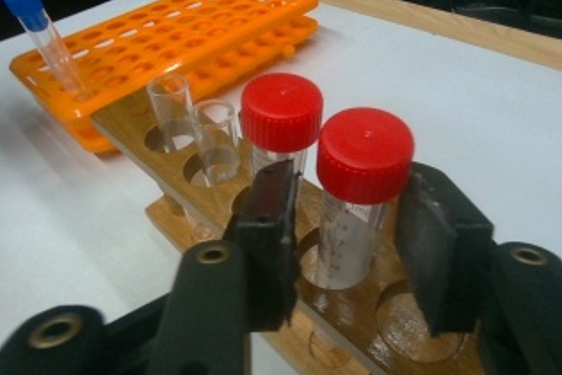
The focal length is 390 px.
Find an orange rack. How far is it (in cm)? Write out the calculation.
Pixel: (210, 32)
Opposite edges: (47, 109), (317, 3)
Apparent size = √((317 − 47)² + (109 − 3)²) = 290 px
Real size ≈ 23.5 cm
Distance from the camera = focal length × real size / apparent size = 390 × 23.5 / 290 = 31.6 cm
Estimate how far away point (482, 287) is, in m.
0.07
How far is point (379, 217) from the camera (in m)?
0.08
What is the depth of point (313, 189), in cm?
12.2
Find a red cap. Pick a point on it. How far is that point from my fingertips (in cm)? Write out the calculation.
Where the fingertips would meet: at (339, 196), depth ≈ 11.2 cm
Red cap: at (281, 98), depth ≈ 9.4 cm
Forward = object depth − fingertip depth = 9.4 − 11.2 = -1.8 cm
Right of the fingertips ≈ -1.5 cm
Down from the fingertips ≈ -2.5 cm
Distance = √(forward² + right² + down²) = √((-1.8)² + (-1.5)² + (-2.5)²) = 3.4 cm
